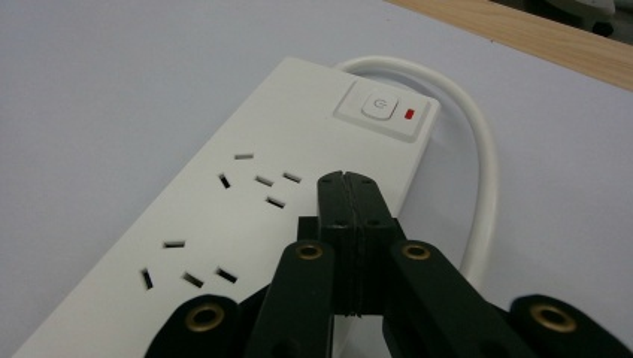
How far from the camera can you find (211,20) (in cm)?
24.5

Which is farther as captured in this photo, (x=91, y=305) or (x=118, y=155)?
(x=118, y=155)

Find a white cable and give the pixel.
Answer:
[481, 149]

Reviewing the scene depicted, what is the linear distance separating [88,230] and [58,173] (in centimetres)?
4.3

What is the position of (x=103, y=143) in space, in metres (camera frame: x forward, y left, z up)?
(0.174, 0.115, 0.019)

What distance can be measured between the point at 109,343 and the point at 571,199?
7.45 inches

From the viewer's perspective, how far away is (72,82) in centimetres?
20.6

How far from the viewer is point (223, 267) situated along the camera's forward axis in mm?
108

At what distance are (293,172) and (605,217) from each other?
13.8cm

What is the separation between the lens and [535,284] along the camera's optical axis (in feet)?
0.413

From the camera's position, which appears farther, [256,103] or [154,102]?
[154,102]

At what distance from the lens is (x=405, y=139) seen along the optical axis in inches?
5.37

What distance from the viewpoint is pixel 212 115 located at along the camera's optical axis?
18.5cm

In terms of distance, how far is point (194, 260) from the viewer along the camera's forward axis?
109mm

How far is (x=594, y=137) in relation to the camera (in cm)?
16.8

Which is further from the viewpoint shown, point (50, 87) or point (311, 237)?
point (50, 87)

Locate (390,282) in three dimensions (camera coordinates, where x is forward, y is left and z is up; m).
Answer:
(0.072, -0.016, -0.023)

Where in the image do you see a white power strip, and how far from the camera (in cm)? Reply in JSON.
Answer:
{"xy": [217, 230], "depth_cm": 11.6}

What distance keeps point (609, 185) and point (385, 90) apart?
0.114 m
